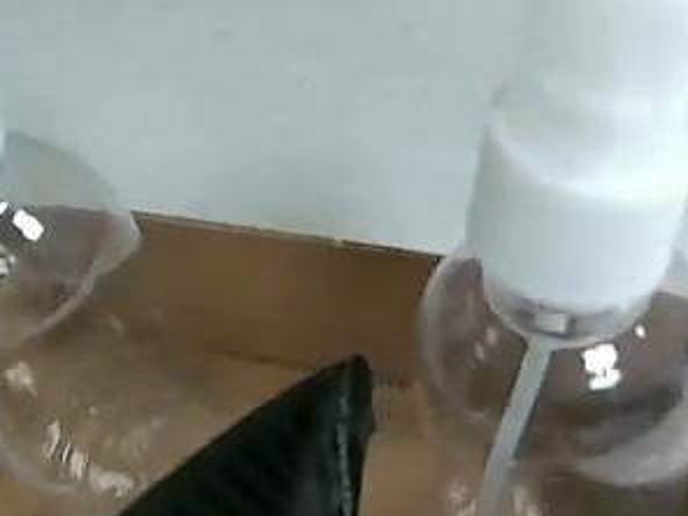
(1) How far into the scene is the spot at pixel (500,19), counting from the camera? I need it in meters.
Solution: 0.301 meters.
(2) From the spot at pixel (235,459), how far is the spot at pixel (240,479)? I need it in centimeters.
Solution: 0.3 centimeters.
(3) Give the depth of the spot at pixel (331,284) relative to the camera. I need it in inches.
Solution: 8.7 inches.
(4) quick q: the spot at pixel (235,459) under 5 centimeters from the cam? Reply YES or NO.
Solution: NO.
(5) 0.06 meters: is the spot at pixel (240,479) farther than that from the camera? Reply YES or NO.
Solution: YES.
